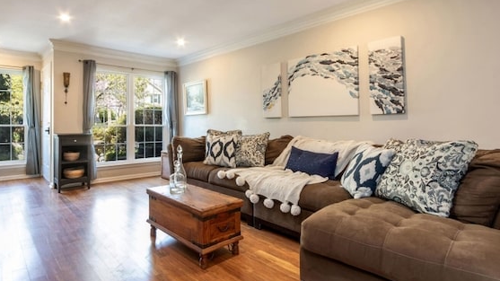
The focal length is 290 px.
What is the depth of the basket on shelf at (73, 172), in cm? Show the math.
Edge pixels: (63, 173), (84, 172)
Actual size ≈ 35.4 cm
Size in the image = √((84 - 63)² + (173 - 172)²) = 21 px
Depth = focal length · actual size / size in the image = 290 · 35.4 / 21 = 488.9 cm
